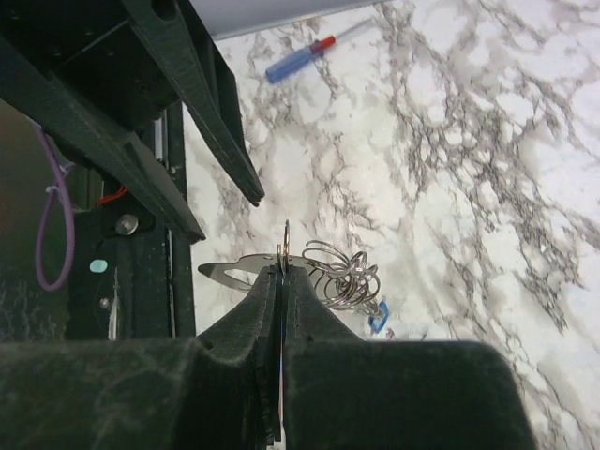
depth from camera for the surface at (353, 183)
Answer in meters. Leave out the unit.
0.465
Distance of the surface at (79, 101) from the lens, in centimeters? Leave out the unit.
14.1
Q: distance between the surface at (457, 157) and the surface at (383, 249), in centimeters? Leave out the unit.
15.7
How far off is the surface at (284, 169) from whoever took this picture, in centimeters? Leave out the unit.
48.7
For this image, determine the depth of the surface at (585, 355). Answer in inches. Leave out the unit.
14.0
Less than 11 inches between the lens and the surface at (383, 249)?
no
